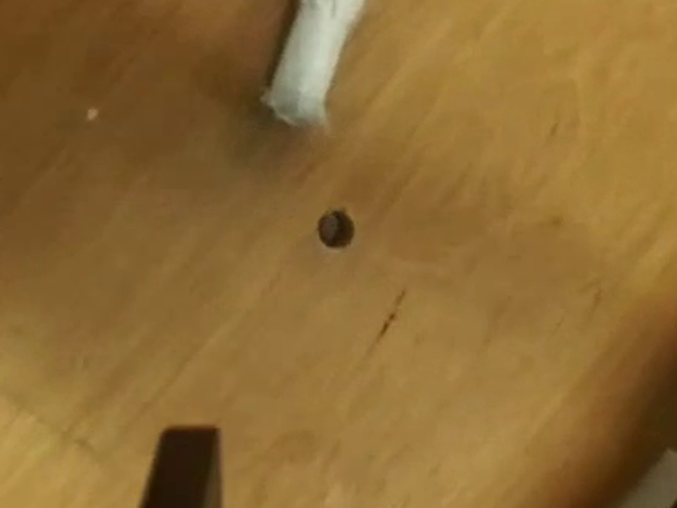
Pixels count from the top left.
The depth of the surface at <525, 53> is 12.2 inches.
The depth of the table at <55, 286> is 11.6 inches.
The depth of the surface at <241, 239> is 11.8 inches.
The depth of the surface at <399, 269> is 12.1 inches.
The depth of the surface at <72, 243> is 11.6 inches.
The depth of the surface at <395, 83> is 12.0 inches.
